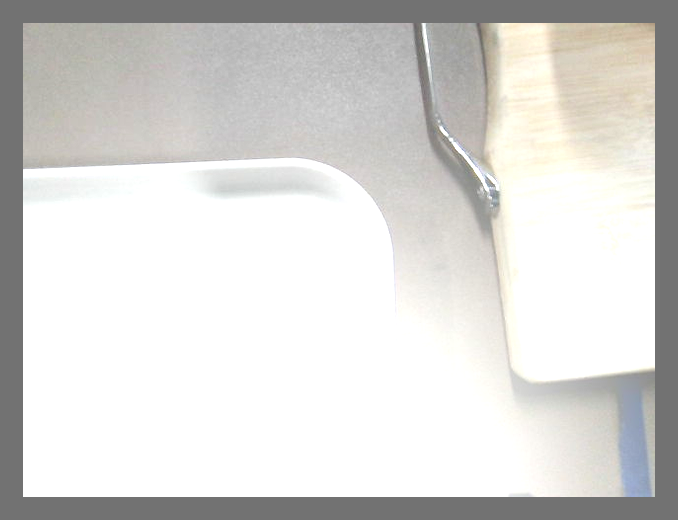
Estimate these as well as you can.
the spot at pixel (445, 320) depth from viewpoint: 16 cm
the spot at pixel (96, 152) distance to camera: 17 cm
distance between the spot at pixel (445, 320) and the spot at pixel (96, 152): 14 cm
